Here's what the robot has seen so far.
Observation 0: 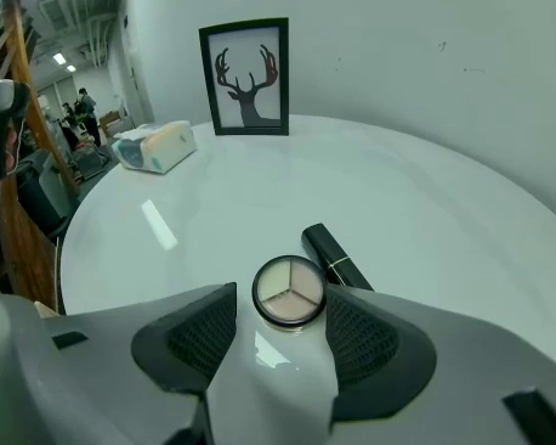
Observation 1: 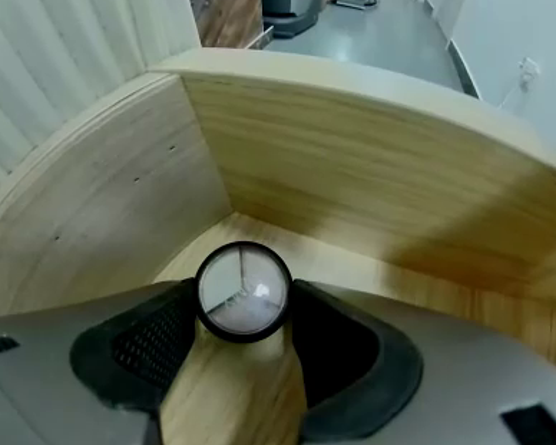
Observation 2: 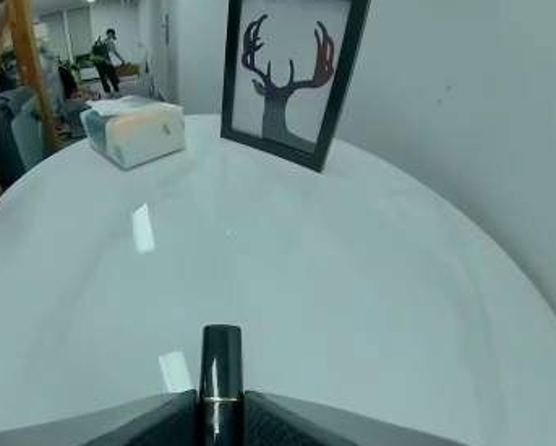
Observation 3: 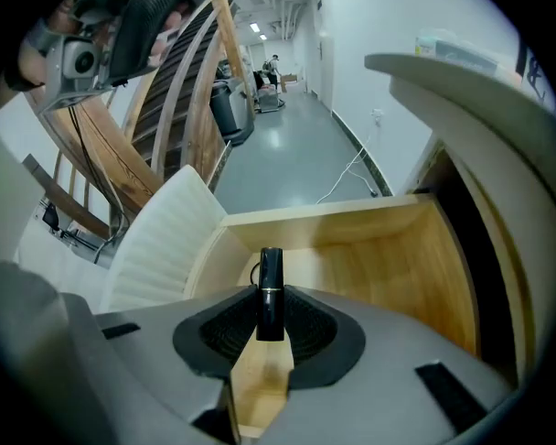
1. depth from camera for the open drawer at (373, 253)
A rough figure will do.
203 millimetres
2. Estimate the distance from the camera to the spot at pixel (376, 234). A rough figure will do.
197 millimetres
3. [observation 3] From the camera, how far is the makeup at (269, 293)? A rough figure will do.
110 millimetres
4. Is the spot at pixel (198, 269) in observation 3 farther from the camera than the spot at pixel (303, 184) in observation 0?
no
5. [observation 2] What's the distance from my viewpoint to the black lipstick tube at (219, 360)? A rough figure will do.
99 millimetres
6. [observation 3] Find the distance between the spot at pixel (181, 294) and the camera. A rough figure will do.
117 millimetres
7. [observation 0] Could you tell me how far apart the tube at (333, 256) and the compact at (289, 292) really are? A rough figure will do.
44 millimetres
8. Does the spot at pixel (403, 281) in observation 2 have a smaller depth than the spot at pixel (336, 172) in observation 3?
yes
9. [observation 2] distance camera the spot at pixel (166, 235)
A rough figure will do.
181 millimetres
